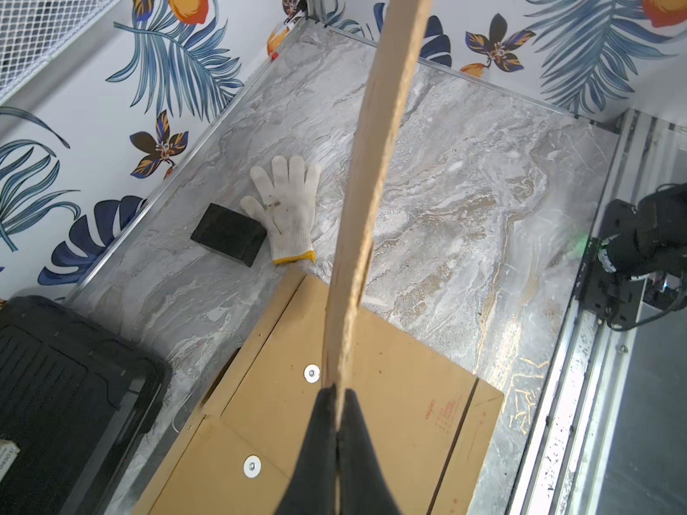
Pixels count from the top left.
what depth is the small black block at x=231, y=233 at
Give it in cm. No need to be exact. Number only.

48

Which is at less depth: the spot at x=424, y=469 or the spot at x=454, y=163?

spot at x=424, y=469

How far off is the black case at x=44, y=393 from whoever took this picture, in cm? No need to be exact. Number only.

38

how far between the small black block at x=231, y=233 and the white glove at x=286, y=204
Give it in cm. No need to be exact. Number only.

11

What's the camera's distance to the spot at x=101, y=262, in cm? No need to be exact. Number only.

52

